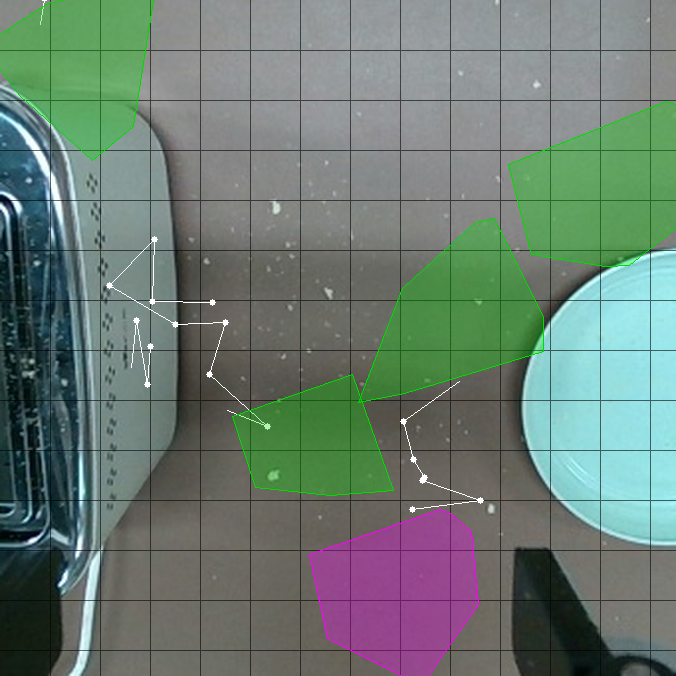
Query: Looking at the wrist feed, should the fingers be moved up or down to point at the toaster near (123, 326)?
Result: up
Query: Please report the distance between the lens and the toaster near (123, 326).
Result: 38.9 cm
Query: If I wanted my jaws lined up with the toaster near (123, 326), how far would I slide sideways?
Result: left: 9.8 cm
